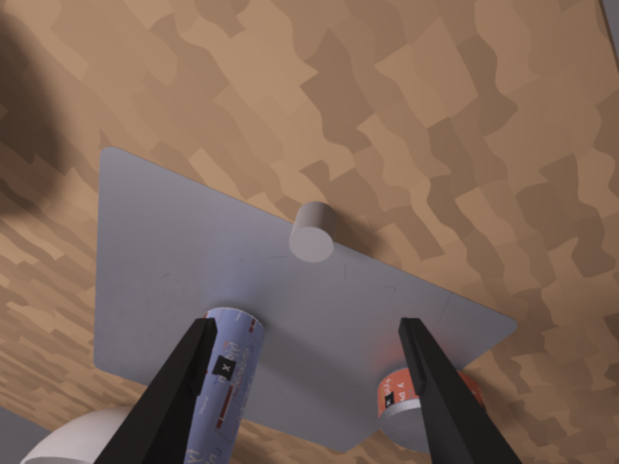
So which is further, the can located at (224,387) or the cylinder located at (314,232)?
The can

So how far away from us is the spot at (263,266) in this picture? A rough figure will do.
9 inches

Please give distance of the cylinder located at (314,232) from the can located at (224,387). A rough figure will do.
5 inches

Give me the range from the camera to the spot at (311,450). A rough figure will do.
16 inches

Give me the range from the camera to the spot at (178,111). A rough figure will do.
7 inches

Is the distance from the camera to the bowl located at (79,438) greater than the distance to the spot at (423,278)? Return a boolean.
True

